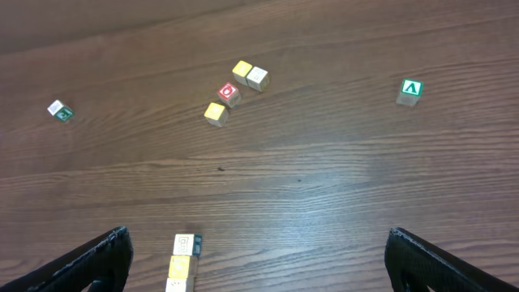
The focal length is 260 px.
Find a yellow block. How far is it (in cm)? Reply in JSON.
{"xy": [182, 264], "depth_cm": 38.0}
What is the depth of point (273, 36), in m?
0.554
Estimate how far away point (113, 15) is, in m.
0.648
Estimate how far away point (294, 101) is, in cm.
48.2
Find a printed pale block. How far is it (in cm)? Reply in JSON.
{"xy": [258, 79], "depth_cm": 48.3}
